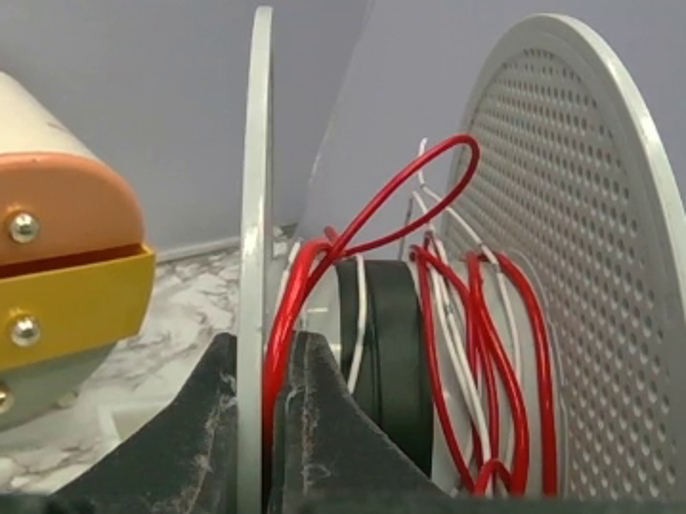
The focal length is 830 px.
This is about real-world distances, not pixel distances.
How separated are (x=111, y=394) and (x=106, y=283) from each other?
16.7 centimetres

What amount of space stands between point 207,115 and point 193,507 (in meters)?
0.844

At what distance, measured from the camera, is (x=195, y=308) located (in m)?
0.888

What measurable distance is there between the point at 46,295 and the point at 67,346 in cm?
5.4

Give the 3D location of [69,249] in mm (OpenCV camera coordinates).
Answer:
(-195, -6, 583)

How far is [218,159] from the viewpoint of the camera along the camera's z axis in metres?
0.940

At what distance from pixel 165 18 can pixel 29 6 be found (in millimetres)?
138

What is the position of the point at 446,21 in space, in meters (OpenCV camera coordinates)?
(0.112, -0.258, 0.908)

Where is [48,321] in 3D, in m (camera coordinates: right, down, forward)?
(-0.212, 0.047, 0.587)

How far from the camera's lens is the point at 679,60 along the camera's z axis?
0.749 m

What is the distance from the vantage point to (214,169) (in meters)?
0.941

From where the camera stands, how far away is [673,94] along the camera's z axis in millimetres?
758

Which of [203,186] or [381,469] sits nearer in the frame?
[381,469]

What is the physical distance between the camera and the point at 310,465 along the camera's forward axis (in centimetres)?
8.6

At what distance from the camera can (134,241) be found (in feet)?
2.053

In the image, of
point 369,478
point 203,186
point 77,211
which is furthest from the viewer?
point 203,186

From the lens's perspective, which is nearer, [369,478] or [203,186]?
[369,478]

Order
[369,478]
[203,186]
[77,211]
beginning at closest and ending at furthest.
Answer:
[369,478] < [77,211] < [203,186]

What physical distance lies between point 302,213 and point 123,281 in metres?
0.514

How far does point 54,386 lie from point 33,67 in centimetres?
27.8

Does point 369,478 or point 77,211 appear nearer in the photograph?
point 369,478

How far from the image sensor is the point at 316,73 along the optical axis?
96.9 centimetres

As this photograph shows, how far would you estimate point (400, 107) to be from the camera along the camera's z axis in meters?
0.971
